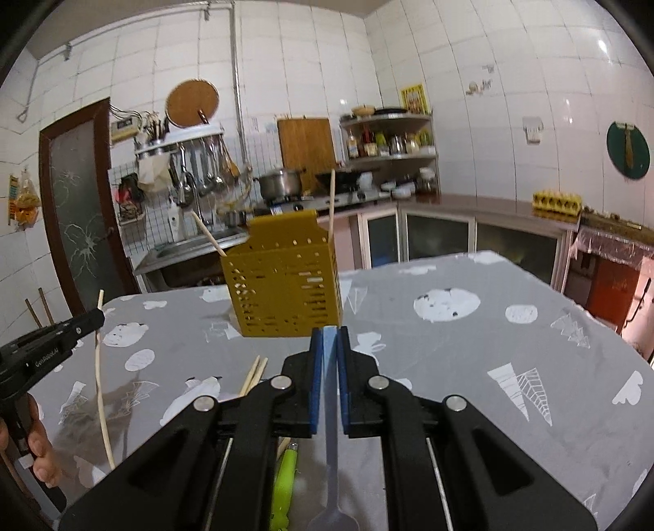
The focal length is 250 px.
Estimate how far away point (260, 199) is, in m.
1.667
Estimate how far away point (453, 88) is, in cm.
136.2
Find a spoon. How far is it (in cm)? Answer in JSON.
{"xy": [333, 470], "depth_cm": 9.5}
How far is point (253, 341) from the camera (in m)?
0.354
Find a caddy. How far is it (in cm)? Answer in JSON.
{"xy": [282, 286], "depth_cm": 33.1}
